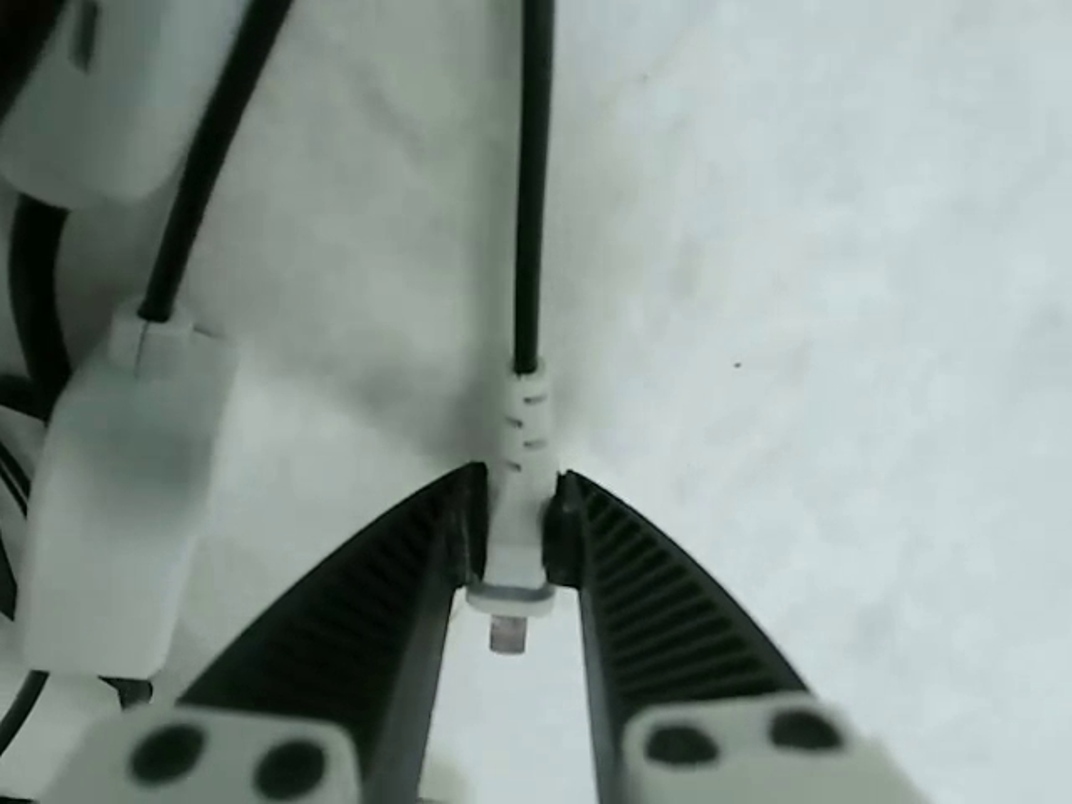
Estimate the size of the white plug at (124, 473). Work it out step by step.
Real size ≈ 5.4 cm
Endpoints: (85, 673), (154, 324)
Size in pixels = √((154 - 85)² + (673 - 324)²) = 356 px
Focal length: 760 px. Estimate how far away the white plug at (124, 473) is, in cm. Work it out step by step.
Distance = focal length × real size / size in pixels = 760 × 5.4 / 356 = 11.5 cm
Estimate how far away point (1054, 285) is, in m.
0.11
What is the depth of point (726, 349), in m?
0.12
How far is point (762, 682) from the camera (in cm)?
8.6
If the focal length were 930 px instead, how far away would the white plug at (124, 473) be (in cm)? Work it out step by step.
Distance = focal length × real size / size in pixels = 930 × 5.4 / 356 = 14.1 cm
